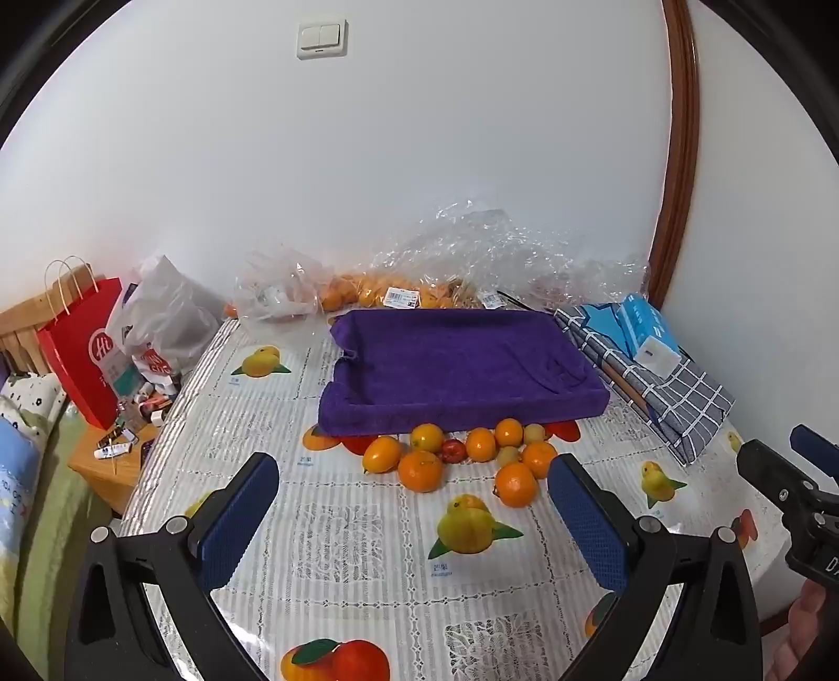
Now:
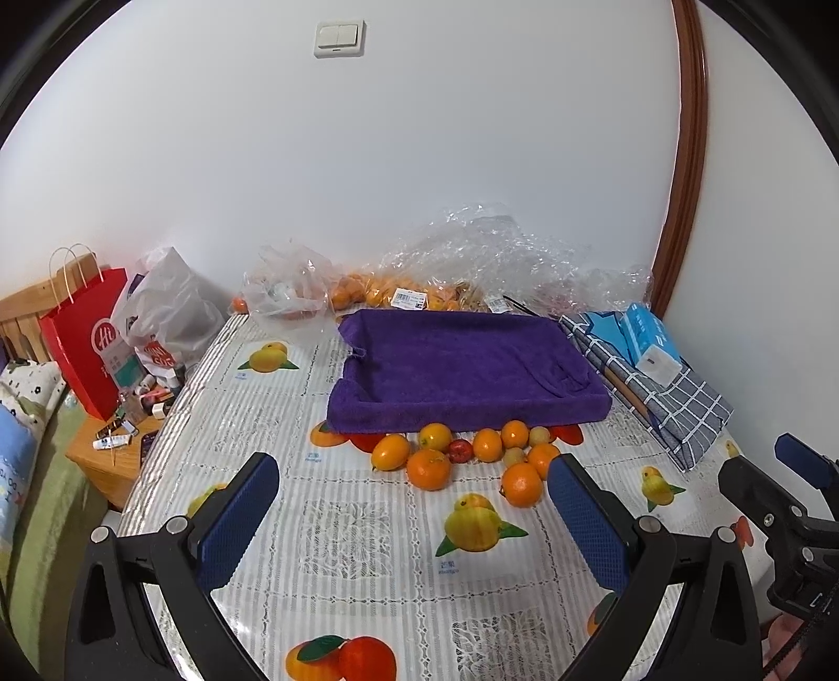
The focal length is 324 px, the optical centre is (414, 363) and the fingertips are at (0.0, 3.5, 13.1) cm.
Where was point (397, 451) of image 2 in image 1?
[389, 453]
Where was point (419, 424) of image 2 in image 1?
[411, 425]
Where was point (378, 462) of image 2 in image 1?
[370, 464]
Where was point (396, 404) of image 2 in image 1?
[387, 405]
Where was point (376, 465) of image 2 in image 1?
[367, 468]
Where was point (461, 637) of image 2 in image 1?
[454, 640]
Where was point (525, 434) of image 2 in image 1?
[519, 432]
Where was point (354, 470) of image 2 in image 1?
[346, 473]
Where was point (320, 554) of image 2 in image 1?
[313, 558]
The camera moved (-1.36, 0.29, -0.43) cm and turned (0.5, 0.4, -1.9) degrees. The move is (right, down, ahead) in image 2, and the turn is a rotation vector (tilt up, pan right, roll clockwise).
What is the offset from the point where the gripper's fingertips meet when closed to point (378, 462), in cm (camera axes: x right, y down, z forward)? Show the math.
In image 1: (370, 464)
Lens distortion: too large to triangulate
Depth by eye ≈ 29.9 cm
Right of the camera ≈ -3.4 cm
Down from the camera ≈ 9.4 cm
Offset = (right, down, depth) - fingertips = (-3.4, 9.4, 29.9) - (0.0, 3.5, 13.1) = (-3.4, 5.9, 16.8) cm
Between the fingers? no
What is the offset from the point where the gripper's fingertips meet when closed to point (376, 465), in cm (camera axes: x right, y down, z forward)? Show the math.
In image 1: (367, 468)
Lens distortion: small
With the camera's turn undone = (367, 468) rotated by (-0.5, -0.4, 1.9) degrees = (361, 470)
Parallax in x = 361 - 376 = -15 px
Pixels from centre = 361 - 414 = -53 px
Depth = (focal length * move right - pixels from centre * move ahead) / parallax = (324 * (-1.36) - (-53) * (-0.43)) / (-15) = (-440.64 - 22.79) / (-15) = -463.43 / (-15) = 30.9 cm
Right of the camera ≈ -3.8 cm
Down from the camera ≈ 10.1 cm
Offset = (right, down, depth) - fingertips = (-3.8, 10.1, 30.9) - (0.0, 3.5, 13.1) = (-3.8, 6.6, 17.8) cm
Between the fingers? no
